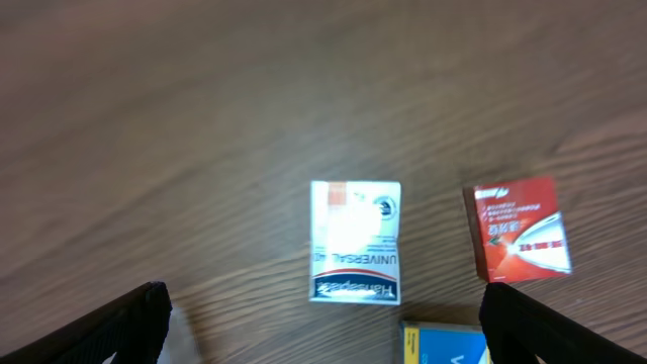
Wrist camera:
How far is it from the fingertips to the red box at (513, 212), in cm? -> Roughly 25.9 cm
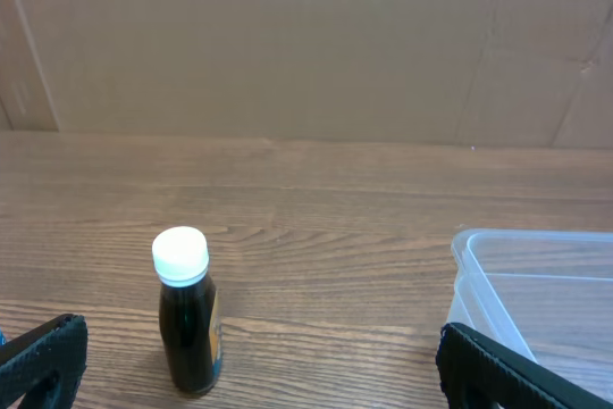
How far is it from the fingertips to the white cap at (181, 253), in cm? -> Roughly 11.0 cm
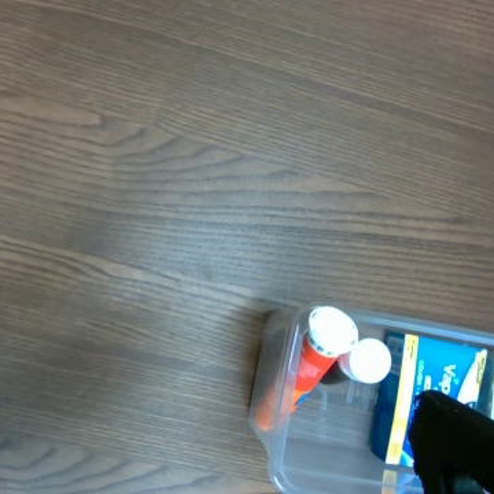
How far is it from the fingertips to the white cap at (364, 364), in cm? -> Roughly 23.2 cm
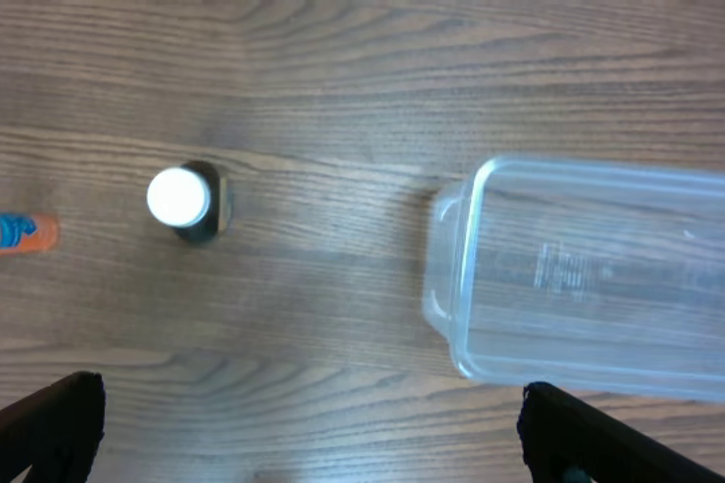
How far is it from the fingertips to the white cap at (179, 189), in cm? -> Roughly 15.7 cm
